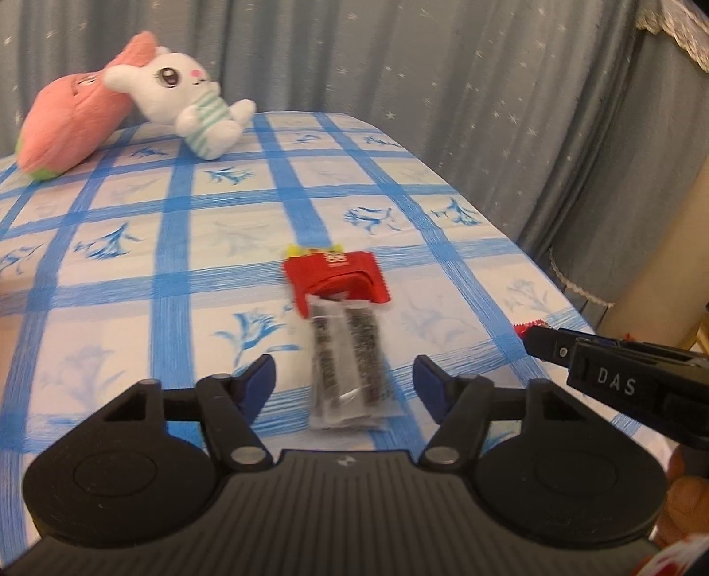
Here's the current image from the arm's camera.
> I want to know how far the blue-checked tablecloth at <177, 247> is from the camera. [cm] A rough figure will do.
24
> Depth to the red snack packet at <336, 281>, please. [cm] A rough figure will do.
21
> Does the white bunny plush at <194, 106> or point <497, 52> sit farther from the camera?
point <497, 52>
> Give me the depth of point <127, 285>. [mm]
203
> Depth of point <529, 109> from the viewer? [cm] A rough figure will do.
76
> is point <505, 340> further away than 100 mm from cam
Yes
